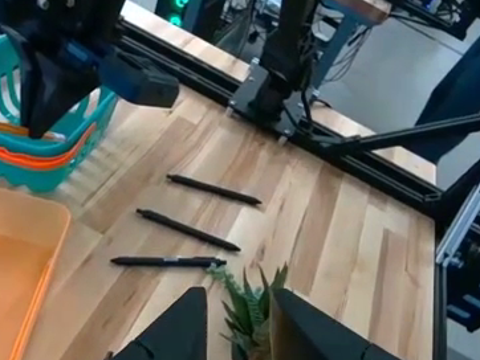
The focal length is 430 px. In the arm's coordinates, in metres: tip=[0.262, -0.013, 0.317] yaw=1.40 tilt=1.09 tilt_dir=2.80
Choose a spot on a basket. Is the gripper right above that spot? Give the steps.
Basket: at (24, 125)
Spot straight below the gripper: below the picture
Gap right in the picture: about -0.117 m
Gap up in the picture: about 0.235 m
Picture right, in the arm's axes = (cos(yaw), sin(yaw)) = (cos(1.40), sin(1.40)) = (0.170, 0.985)
Picture up, in the arm's axes = (-sin(yaw), cos(yaw)) = (-0.985, 0.170)
Move = gap right * picture right + gap up * picture up = -0.117 * (0.170, 0.985) + 0.235 * (-0.985, 0.170) = (-0.251, -0.075) m
Target = tip + move = (0.262, -0.013) + (-0.251, -0.075) = (0.011, -0.088) m
Length of the move = sqrt((-0.251)^2 + (-0.075)^2) = 0.262 m
Lined up (within 0.02 m)? 0.262 >= 0.02, so no
